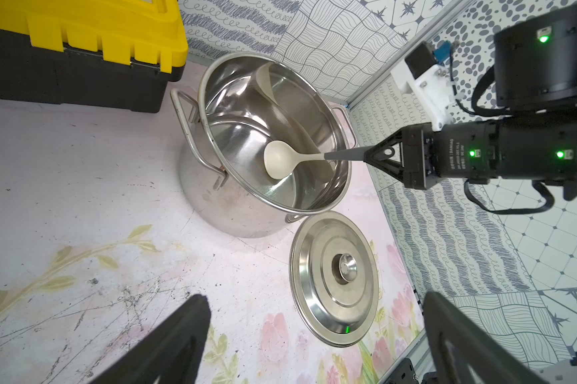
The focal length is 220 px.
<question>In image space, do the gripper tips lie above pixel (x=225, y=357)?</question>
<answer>yep</answer>
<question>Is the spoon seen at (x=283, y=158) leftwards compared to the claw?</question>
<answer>yep</answer>
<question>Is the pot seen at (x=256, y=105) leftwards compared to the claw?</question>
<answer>yep</answer>
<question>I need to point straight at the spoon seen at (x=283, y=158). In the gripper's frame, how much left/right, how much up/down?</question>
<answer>left 7.1 cm, down 9.9 cm</answer>
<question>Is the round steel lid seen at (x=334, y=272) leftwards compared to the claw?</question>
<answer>nope</answer>
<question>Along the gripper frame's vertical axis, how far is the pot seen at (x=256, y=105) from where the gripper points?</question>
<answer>up 0.4 cm</answer>
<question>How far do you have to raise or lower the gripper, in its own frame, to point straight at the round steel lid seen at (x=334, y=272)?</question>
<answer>down 30.3 cm</answer>
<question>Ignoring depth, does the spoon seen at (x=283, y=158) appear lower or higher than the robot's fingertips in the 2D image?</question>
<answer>higher</answer>
